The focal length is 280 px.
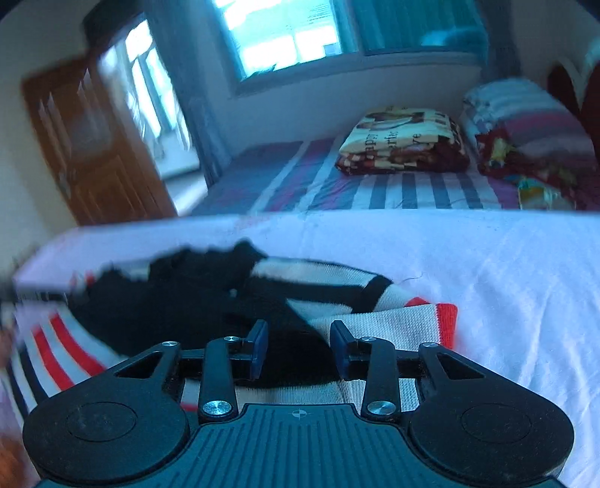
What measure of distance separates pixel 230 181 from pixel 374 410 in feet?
4.54

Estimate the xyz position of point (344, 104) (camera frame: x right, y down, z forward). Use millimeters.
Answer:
(246, -887, 1403)

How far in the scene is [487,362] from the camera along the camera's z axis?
0.13 metres

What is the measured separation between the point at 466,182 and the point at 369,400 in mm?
952

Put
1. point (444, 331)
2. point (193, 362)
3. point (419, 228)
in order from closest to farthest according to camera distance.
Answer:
point (193, 362) < point (444, 331) < point (419, 228)

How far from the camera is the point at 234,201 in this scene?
1.10 meters

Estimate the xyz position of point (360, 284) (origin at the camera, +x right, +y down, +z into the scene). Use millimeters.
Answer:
(41, 17, 189)

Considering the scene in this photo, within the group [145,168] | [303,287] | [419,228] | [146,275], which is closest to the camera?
[303,287]

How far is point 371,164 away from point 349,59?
32.93 inches

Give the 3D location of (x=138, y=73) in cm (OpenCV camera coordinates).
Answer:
(-225.7, -258.3, 269.6)

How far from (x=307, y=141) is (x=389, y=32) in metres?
0.87

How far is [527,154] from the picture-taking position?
2.277 feet

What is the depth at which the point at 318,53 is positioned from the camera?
4.484ft

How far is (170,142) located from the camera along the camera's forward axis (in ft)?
10.62

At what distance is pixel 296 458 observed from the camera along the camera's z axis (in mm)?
42

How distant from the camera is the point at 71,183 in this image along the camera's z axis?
1.50 meters

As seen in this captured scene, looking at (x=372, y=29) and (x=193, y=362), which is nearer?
(x=193, y=362)

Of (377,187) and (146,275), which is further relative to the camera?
(377,187)

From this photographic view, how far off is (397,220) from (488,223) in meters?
0.09

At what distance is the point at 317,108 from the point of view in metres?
1.46

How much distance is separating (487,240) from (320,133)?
1525 millimetres

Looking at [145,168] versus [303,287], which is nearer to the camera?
[303,287]

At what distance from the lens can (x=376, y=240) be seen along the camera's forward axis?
0.24 meters
